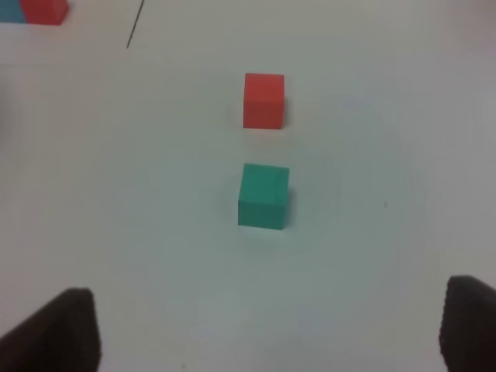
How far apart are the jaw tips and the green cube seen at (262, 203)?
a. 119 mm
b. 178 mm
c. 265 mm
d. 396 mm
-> c. 265 mm
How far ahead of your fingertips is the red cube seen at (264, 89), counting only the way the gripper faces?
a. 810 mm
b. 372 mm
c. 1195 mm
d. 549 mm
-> b. 372 mm
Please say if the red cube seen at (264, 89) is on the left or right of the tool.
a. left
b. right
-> b. right
